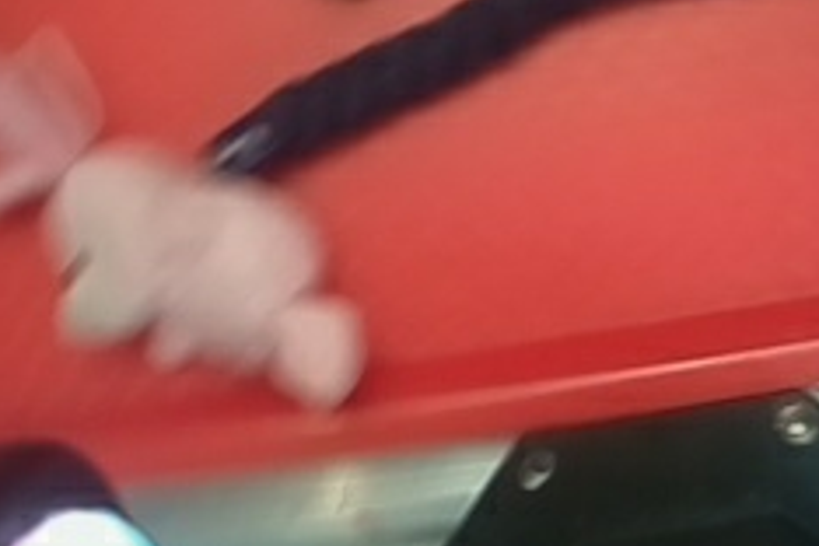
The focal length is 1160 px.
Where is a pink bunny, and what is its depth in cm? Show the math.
Position in the image: (173, 250)
Edge pixels: (73, 342), (199, 165)
Size in pixels = √((199 - 73)² + (342 - 165)²) = 217 px
Real size ≈ 5.2 cm
Distance from the camera = focal length × real size / size in pixels = 1160 × 5.2 / 217 = 27.8 cm
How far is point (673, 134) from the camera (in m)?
0.285
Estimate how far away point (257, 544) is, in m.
0.279
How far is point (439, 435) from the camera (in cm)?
26.7
